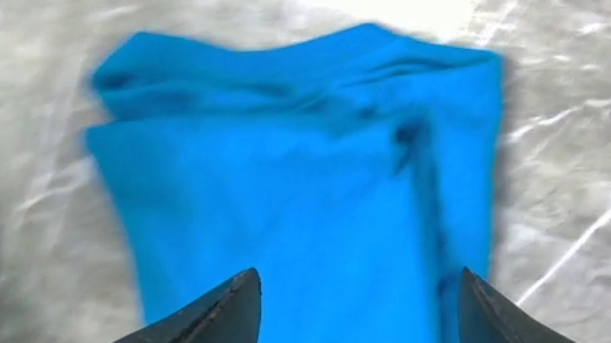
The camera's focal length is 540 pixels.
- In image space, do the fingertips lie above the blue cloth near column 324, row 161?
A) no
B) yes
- A
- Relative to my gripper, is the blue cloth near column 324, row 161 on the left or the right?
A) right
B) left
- B
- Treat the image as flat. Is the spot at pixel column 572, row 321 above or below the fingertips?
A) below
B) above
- A
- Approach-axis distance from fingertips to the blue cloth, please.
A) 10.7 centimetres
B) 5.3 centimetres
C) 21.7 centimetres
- A
